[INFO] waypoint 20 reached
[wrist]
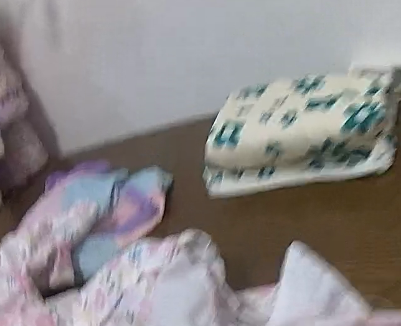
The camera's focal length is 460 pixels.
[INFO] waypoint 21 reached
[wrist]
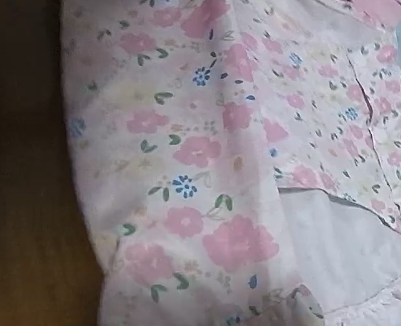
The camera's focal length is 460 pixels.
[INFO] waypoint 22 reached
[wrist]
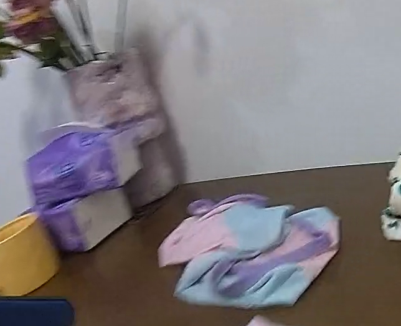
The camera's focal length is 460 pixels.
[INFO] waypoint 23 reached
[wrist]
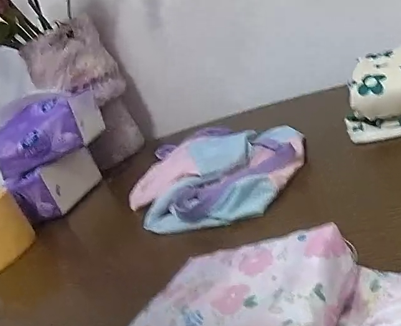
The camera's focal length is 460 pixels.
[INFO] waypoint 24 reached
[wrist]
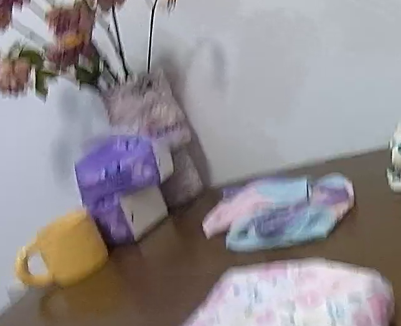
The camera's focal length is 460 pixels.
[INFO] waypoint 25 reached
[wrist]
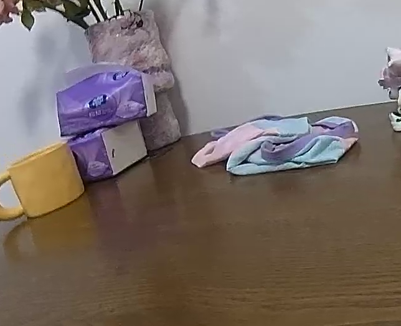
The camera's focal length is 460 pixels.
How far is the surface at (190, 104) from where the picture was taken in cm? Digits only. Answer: 87.7
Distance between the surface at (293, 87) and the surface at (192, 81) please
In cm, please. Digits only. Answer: 19.0
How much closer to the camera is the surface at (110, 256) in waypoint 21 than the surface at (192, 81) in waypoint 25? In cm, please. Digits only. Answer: 66.4
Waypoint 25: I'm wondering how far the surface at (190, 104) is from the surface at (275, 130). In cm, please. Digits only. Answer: 38.5
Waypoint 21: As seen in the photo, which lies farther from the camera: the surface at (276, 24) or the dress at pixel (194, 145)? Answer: surface at (276, 24)
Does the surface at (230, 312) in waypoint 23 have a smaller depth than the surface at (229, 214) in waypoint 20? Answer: yes
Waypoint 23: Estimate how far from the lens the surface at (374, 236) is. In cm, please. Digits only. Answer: 26.1
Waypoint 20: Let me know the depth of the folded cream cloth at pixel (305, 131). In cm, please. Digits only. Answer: 35.1
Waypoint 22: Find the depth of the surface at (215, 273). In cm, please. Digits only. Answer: 40.0
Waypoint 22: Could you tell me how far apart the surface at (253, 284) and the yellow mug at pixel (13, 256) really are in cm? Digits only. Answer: 34.4
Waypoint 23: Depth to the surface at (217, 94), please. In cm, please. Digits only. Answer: 72.0
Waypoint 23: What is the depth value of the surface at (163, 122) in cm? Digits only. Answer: 78.8
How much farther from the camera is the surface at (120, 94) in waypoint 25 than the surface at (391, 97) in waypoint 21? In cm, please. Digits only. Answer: 31.3
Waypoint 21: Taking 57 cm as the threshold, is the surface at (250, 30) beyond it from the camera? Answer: no
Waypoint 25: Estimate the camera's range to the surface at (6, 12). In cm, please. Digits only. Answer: 68.7
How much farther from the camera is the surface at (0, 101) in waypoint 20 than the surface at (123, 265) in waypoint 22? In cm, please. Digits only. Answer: 11.6
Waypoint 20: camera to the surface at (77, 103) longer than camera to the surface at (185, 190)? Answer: yes
